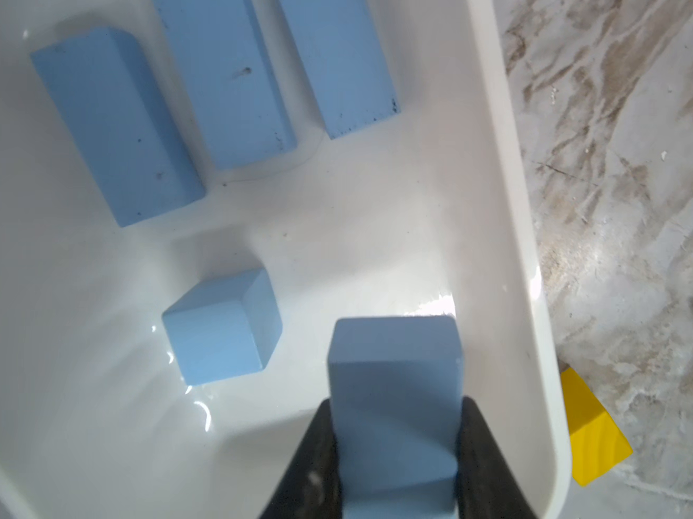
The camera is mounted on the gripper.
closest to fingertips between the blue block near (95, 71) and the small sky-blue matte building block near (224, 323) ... the small sky-blue matte building block
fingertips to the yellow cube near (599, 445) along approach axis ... 3.5 centimeters
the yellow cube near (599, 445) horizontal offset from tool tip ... right by 9.0 centimeters
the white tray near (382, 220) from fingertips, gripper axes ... left by 0.8 centimeters, up by 1.6 centimeters and forward by 7.2 centimeters
